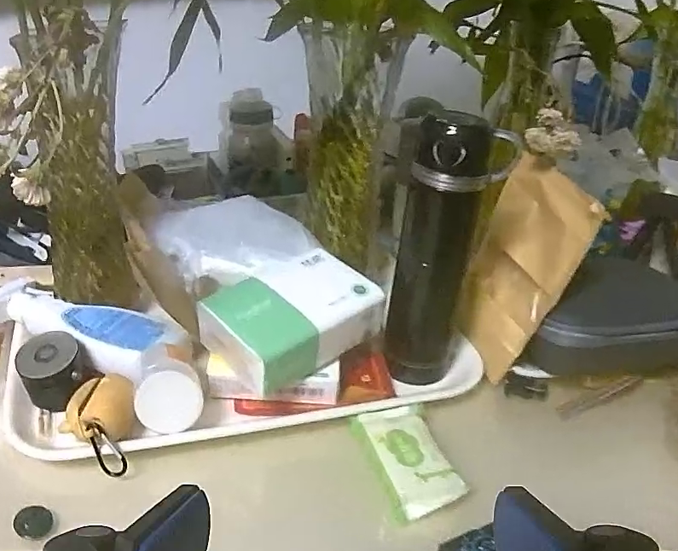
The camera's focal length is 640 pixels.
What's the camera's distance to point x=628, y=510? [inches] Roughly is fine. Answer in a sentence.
The z-distance from the camera to point x=628, y=510 is 18 in.
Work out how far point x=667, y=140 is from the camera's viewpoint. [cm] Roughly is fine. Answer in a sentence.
In camera coordinates, point x=667, y=140 has a depth of 77 cm.
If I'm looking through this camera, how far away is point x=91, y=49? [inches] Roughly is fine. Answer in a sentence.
From the lens, point x=91, y=49 is about 19 in away.
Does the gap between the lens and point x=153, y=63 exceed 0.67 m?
Yes.
